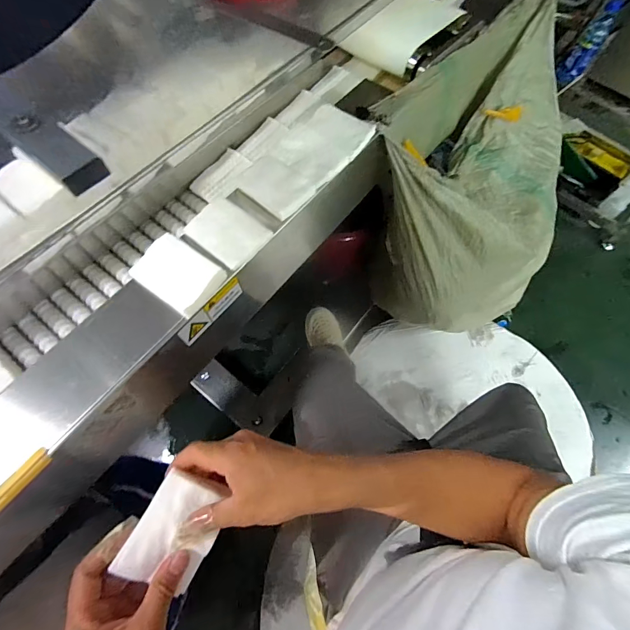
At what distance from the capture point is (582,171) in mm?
1595

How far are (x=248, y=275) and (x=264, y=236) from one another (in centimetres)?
64.8

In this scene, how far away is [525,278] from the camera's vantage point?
1.09 m

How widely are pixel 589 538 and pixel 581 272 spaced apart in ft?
5.60

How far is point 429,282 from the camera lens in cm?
94.4

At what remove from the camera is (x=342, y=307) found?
1365mm

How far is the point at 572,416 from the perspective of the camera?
129.0 centimetres

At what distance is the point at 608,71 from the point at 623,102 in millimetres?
121

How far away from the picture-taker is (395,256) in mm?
1007

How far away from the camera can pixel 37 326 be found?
1.664 feet

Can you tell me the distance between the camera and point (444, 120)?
822mm

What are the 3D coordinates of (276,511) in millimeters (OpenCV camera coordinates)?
(-35, 177, 341)

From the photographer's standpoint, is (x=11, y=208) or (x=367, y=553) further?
(x=367, y=553)

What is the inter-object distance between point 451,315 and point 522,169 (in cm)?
45.1

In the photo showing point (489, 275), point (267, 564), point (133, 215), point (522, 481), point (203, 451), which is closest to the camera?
point (203, 451)

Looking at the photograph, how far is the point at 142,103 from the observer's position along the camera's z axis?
0.53m

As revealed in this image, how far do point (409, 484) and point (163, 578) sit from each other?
24.4 centimetres

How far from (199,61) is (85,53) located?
21.1 centimetres

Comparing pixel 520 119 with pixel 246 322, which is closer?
pixel 520 119

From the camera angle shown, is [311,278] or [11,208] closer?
[11,208]

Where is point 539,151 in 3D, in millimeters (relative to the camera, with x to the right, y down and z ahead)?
(638, -468, 988)

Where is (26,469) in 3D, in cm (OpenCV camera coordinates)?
(-28.6, 15.1, 37.2)

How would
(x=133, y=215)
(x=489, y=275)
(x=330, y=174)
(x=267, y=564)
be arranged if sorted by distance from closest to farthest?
(x=330, y=174)
(x=133, y=215)
(x=489, y=275)
(x=267, y=564)
